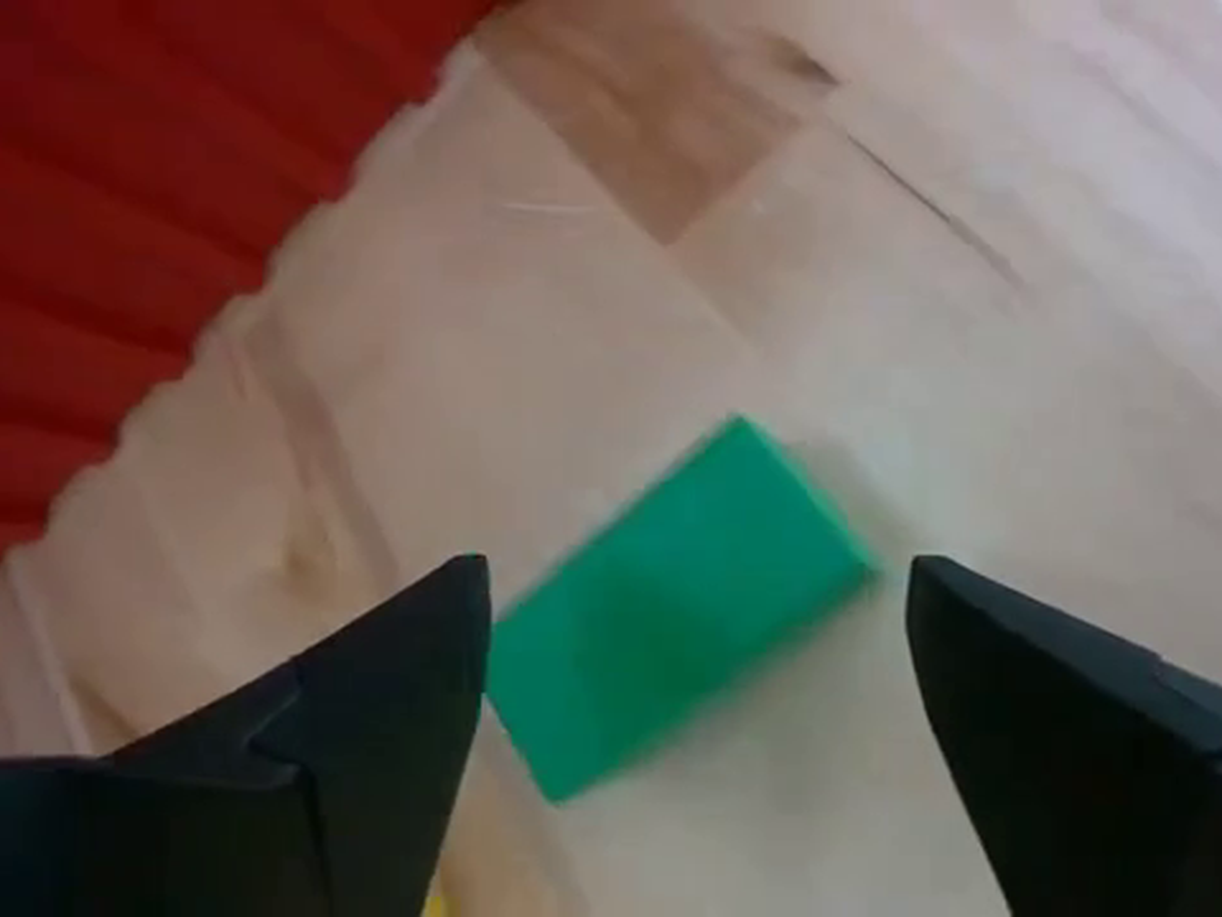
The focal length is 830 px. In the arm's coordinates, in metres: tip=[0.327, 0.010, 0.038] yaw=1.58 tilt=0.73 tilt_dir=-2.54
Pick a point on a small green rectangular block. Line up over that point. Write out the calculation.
Small green rectangular block: at (675, 607)
Spot straight below the gripper: (757, 606)
Error right in the picture ≈ -0.013 m
Error up in the picture ≈ -0.001 m
Picture right, in the arm's axes = (cos(yaw), sin(yaw)) = (cos(1.58), sin(1.58)) = (-0.009, 1.000)
Picture up, in the arm's axes = (-sin(yaw), cos(yaw)) = (-1.000, -0.009)
Move = error right · picture right + error up · picture up = -0.013 · (-0.009, 1.000) + (-0.001) · (-1.000, -0.009) = (0.001, -0.013) m
New position = tip + move = (0.327, 0.010) + (0.001, -0.013) = (0.328, -0.003) m
Distance to move = √(0.001² + (-0.013)²) = 0.013 m
Lined up to begin with (within 0.02 m)? 0.013 < 0.02, so yes
